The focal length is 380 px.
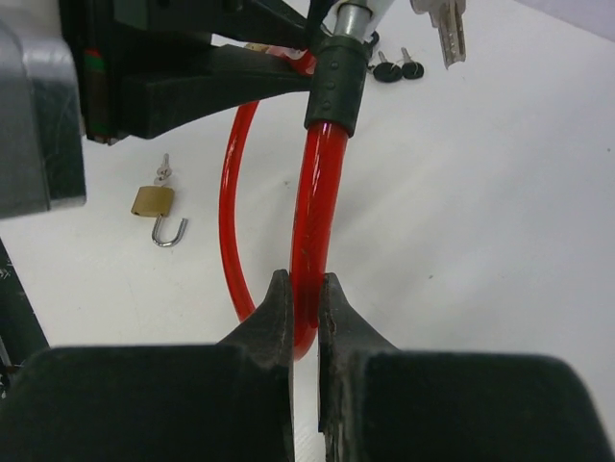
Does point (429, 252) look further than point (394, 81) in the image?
No

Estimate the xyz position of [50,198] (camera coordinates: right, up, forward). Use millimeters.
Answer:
(-64, 9, 92)

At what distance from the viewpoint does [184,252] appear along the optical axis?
0.36 m

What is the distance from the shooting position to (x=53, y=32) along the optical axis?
0.263ft

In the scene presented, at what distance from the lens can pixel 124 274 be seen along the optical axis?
35.7cm

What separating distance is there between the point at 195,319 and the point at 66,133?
0.864 ft

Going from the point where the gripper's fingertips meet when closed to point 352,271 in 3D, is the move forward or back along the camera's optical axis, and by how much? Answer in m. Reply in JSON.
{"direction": "forward", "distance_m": 0.189}

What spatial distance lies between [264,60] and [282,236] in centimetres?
20.1

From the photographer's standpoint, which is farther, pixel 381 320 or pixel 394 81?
pixel 394 81

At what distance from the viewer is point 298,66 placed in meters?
0.18

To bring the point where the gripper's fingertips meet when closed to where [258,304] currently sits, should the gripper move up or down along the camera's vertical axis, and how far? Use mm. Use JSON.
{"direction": "down", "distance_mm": 42}

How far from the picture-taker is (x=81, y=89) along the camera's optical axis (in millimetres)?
131

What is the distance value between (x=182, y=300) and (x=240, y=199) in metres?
0.12

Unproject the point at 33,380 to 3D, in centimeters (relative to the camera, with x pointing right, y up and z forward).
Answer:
(-2.5, -1.3, 3.3)

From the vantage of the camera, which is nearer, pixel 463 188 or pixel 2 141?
pixel 2 141

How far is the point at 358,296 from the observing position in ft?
1.07

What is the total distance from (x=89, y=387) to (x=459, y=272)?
1.091ft

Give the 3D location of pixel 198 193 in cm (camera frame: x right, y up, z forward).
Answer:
(-11.9, 4.4, 39.7)

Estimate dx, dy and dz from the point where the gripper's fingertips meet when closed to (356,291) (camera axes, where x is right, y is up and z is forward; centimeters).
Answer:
(4.1, -3.0, 18.0)

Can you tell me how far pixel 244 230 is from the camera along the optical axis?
0.37 m

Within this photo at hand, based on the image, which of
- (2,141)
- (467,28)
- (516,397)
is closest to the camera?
(516,397)

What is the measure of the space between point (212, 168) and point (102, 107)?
283mm

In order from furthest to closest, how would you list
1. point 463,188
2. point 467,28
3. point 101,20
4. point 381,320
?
point 467,28 → point 463,188 → point 381,320 → point 101,20

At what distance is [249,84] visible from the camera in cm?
16.8

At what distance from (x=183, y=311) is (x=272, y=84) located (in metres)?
0.23

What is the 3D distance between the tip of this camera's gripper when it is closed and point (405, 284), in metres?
0.20

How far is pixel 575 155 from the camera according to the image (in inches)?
14.91
